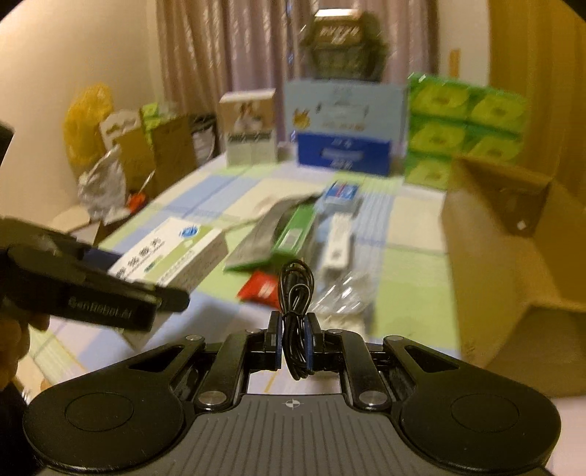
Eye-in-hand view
how much deeper in the frame is the red packet at (258, 289) than the spot at (306, 330)
(in metres) Reply in plain English.
0.187 m, approximately.
If I'm looking through this camera, how far away is the spot at (120, 379)? (in metres) Reply in plain English.
The spot at (120, 379) sits about 0.056 m away.
How much more distant than the spot at (156, 439) is the spot at (180, 369)? (in metres) Reply in plain English.
Looks like 0.027 m.
